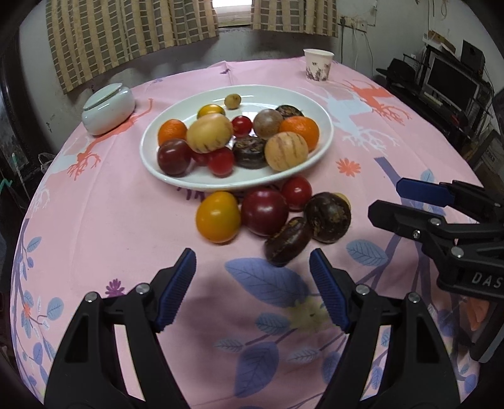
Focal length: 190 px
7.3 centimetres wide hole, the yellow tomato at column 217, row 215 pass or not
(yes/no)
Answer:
Yes.
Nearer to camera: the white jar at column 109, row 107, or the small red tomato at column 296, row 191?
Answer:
The small red tomato.
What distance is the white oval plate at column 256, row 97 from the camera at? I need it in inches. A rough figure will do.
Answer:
12 inches.
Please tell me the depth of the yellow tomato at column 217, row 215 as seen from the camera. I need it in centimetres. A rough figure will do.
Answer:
15 centimetres.
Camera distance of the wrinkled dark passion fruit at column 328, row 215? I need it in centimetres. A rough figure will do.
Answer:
14 centimetres.
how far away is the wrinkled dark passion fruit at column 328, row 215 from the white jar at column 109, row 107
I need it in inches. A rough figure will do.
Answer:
17 inches.
